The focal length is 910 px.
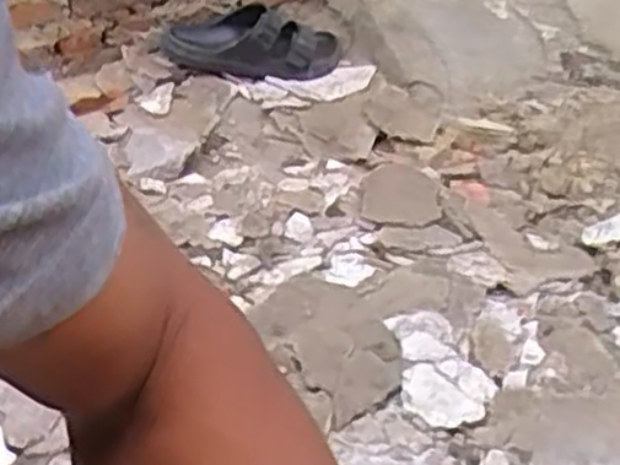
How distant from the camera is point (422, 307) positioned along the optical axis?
858 millimetres

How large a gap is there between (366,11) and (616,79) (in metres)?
0.360

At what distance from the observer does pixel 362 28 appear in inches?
50.95

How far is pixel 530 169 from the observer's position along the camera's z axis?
1.124 meters

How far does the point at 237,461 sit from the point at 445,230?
0.706m

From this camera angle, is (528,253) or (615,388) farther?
(528,253)

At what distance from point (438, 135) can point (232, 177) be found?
0.884ft

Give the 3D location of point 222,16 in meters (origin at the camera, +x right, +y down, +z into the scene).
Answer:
(-0.123, -0.307, 1.279)

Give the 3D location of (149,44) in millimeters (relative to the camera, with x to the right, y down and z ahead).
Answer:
(-221, -258, 1232)

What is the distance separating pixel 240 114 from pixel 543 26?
1.559 feet

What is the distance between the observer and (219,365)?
0.306 m

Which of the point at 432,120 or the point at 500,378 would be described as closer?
the point at 500,378

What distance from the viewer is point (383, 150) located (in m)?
1.174

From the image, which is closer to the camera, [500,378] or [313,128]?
[500,378]

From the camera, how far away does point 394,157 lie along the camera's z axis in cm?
115.1

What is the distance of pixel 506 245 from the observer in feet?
3.176

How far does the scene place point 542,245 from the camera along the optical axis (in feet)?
3.222

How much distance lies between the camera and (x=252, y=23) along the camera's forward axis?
4.195ft

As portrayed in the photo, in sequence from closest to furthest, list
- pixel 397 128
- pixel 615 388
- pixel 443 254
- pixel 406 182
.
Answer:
pixel 615 388 < pixel 443 254 < pixel 406 182 < pixel 397 128

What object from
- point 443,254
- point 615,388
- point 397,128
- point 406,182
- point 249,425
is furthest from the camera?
point 397,128

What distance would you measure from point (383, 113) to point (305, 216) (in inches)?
10.46

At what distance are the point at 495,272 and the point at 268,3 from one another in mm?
607

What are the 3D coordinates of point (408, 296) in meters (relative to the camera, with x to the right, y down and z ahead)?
(0.091, 0.059, 0.874)
